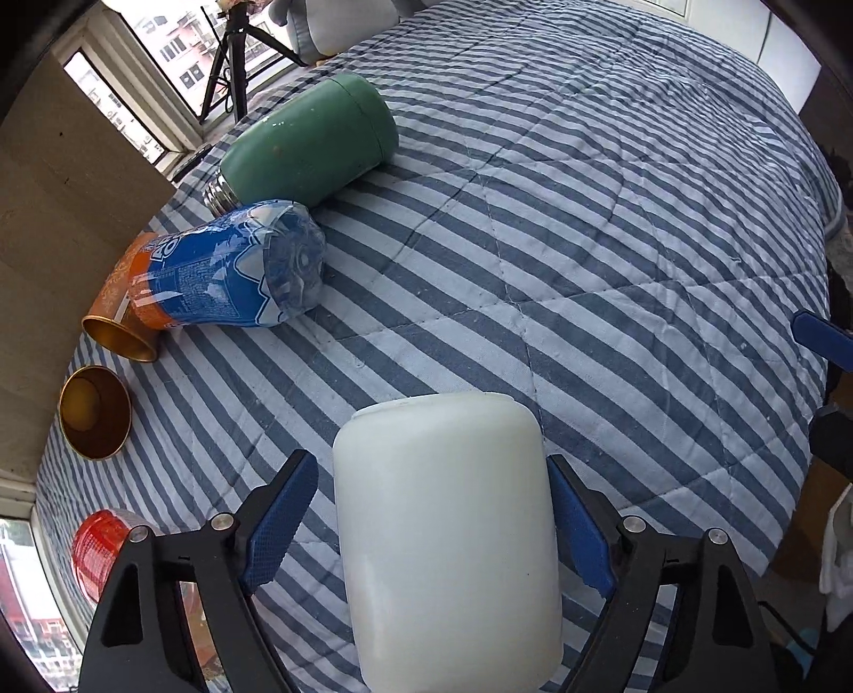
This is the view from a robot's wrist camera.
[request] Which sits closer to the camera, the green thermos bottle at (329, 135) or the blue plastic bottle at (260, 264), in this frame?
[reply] blue plastic bottle
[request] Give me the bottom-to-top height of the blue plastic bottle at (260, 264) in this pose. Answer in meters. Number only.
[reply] 0.063
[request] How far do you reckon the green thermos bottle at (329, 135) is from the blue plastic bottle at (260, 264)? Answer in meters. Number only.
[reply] 0.094
